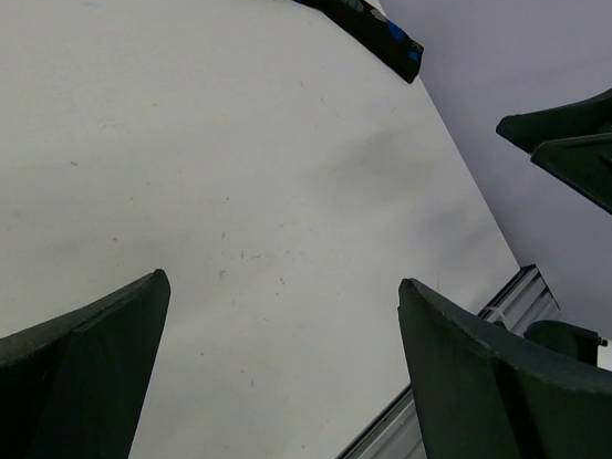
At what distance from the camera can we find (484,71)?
2.359 feet

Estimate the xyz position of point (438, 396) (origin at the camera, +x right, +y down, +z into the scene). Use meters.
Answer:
(0.033, 0.041, 0.107)

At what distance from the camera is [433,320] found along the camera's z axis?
11.2 cm

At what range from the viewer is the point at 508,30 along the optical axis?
676mm

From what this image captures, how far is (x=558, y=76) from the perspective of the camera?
650 millimetres

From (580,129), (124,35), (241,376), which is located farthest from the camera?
(124,35)

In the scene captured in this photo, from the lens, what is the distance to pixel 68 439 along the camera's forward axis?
3.37 inches

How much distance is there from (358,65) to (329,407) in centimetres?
49.3

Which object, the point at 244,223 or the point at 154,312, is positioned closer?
the point at 154,312

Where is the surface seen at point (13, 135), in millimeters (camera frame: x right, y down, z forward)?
(-242, -78, 353)

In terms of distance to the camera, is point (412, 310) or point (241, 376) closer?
point (412, 310)

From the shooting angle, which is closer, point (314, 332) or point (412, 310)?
point (412, 310)

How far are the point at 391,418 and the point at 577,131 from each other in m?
0.34

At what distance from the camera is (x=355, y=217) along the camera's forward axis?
556mm

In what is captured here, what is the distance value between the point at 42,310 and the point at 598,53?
2.425ft

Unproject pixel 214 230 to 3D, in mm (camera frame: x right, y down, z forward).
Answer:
(-92, 1, 432)

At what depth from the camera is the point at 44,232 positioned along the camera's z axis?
34.3 cm

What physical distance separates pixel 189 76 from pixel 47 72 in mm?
142

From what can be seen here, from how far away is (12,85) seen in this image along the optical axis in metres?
0.36

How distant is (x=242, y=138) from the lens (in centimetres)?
49.2

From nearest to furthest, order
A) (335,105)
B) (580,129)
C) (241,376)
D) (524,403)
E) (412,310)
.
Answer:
(524,403) → (412,310) → (580,129) → (241,376) → (335,105)

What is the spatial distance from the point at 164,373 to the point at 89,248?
12.3 centimetres

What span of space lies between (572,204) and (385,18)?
0.43 m
